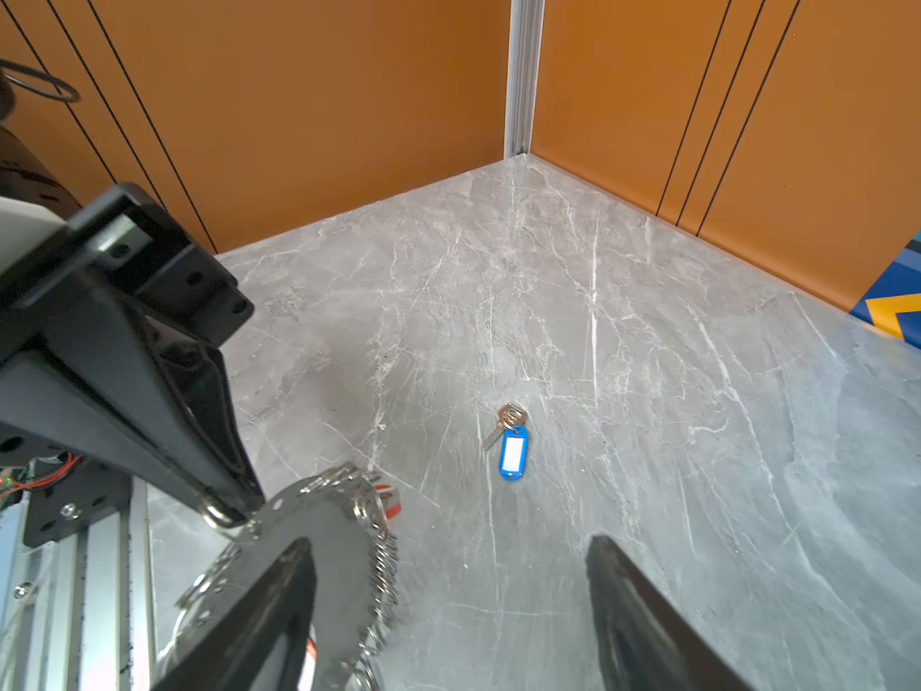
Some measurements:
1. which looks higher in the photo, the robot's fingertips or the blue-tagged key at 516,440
The blue-tagged key at 516,440
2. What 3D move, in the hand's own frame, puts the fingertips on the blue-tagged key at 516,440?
Right 2.4 in, down 5.8 in, forward 8.1 in
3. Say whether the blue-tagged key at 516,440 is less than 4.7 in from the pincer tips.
Nope
